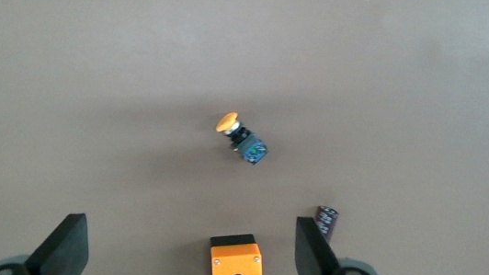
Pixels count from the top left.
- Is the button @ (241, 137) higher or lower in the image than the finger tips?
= higher
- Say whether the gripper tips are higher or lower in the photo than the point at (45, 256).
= higher
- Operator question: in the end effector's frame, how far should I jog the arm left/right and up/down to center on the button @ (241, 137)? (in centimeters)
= 4.9 to the right, 4.5 down
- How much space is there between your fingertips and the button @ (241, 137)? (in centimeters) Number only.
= 37.4
